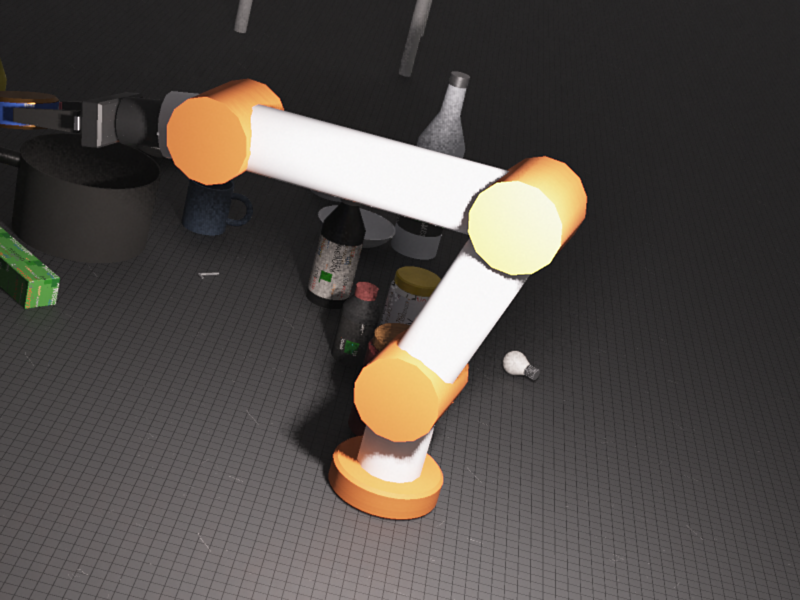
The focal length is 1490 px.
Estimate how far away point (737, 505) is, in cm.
191.9
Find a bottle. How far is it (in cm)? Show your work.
Location: (356, 325)
Edges: (347, 363), (368, 283)
Span in pixels = √((368 − 347)² + (363 − 283)²) = 83 px
Physical span ≈ 11.3 cm
Depth = focal length × physical span / span in pixels = 1490 × 11.3 / 83 = 202.9 cm
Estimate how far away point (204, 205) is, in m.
2.257
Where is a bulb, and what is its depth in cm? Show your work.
Location: (519, 365)
Edges: (506, 354), (532, 379)
Span in pixels = √((532 − 506)² + (379 − 354)²) = 36 px
Physical span ≈ 5.0 cm
Depth = focal length × physical span / span in pixels = 1490 × 5.0 / 36 = 206.9 cm
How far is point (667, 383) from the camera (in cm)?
220.2
